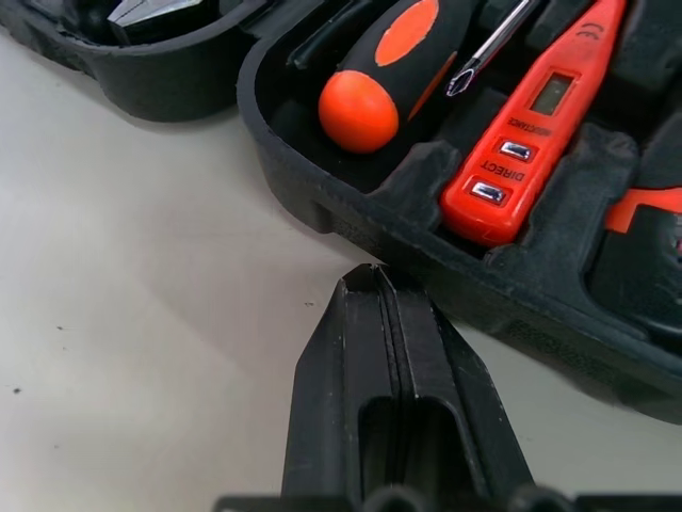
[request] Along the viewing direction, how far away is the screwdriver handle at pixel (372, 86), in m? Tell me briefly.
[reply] Estimated at 0.097 m.
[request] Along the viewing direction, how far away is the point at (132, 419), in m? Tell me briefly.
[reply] Estimated at 0.089 m.
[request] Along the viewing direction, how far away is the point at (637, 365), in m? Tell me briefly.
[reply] Estimated at 0.070 m.
